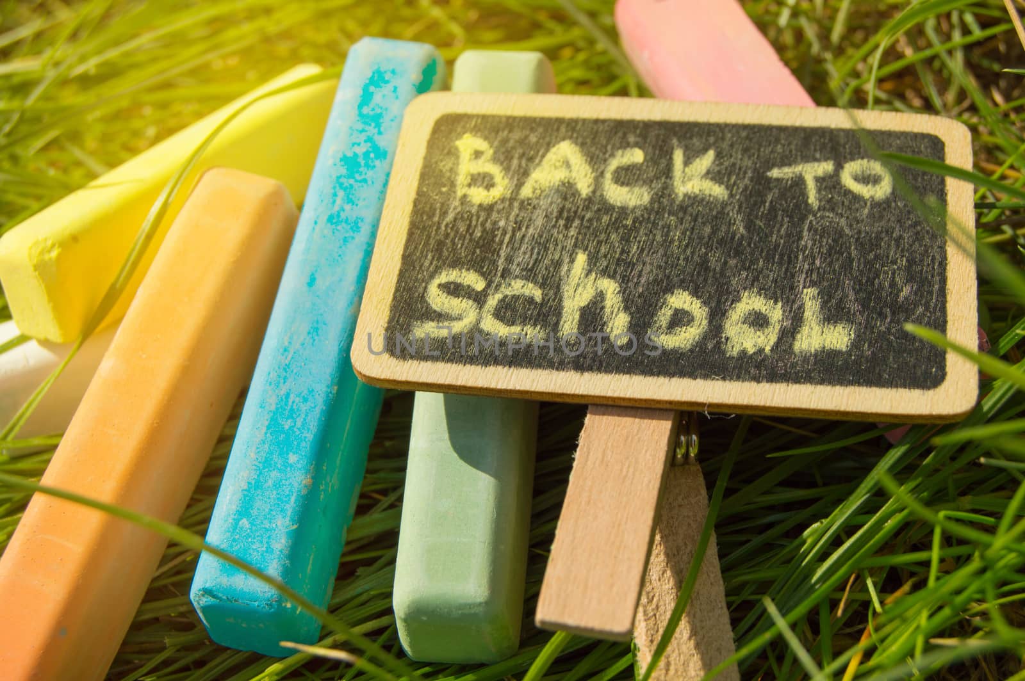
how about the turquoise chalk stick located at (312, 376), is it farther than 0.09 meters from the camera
Yep
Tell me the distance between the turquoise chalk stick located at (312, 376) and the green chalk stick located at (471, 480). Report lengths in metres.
0.023 meters
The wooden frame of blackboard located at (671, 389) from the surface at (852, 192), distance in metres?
0.031 meters
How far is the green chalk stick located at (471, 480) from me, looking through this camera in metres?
0.140 meters
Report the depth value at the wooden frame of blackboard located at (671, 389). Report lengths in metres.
0.130 meters
